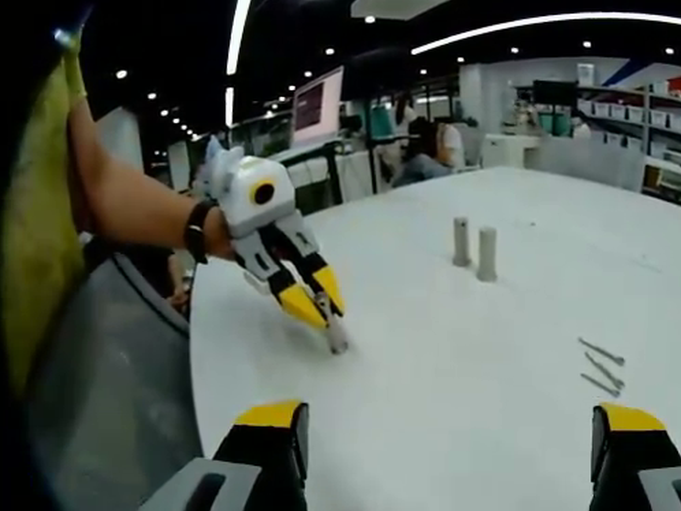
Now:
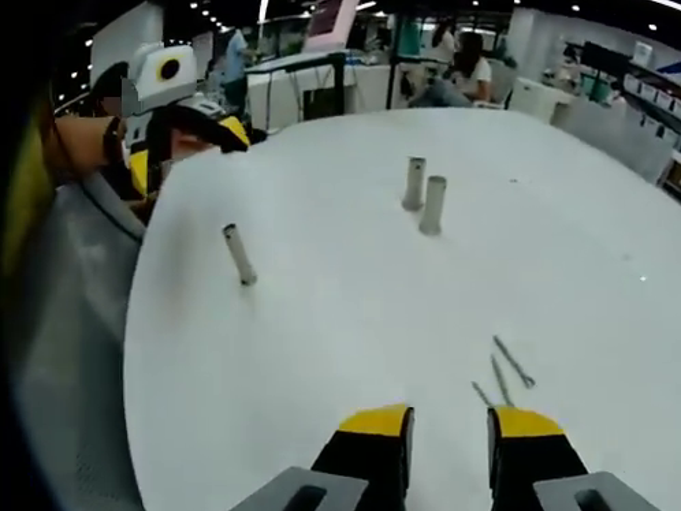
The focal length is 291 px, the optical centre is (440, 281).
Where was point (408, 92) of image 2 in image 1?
[387, 174]
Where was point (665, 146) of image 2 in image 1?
[634, 155]
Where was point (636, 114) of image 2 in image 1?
[598, 134]
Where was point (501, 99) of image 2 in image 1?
[475, 160]
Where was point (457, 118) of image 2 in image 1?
[456, 183]
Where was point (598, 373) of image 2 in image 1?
[664, 343]
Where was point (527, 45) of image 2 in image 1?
[481, 101]
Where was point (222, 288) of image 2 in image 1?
[310, 362]
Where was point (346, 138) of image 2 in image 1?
[368, 220]
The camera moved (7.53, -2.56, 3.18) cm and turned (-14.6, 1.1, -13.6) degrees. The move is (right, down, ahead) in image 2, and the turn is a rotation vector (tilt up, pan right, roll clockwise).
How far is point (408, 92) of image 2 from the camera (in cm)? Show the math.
In image 1: (387, 174)
Lens distortion: too large to triangulate
Depth by eye: about 201.3 cm
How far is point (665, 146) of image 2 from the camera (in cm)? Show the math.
In image 1: (634, 155)
Lens distortion: too large to triangulate
Depth by eye: about 67.1 cm
